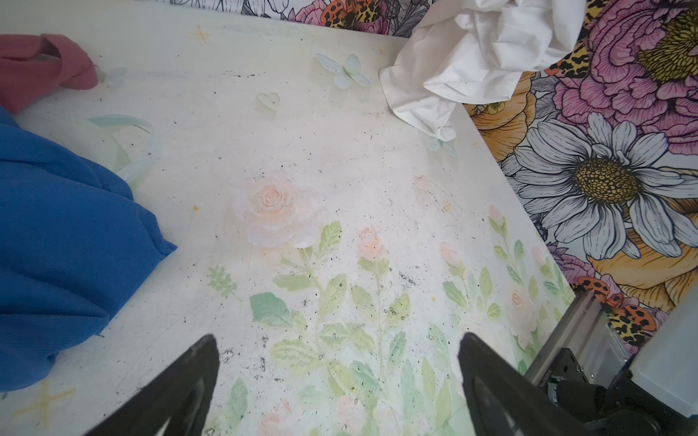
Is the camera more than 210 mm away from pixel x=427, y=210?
Yes
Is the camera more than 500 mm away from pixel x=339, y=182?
No
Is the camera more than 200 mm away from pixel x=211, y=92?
Yes
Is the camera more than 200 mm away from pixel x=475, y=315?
Yes
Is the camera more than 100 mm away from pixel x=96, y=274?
Yes
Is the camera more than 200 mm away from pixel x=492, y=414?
No
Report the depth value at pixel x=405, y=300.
352 mm
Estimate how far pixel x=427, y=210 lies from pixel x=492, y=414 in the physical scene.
382 mm
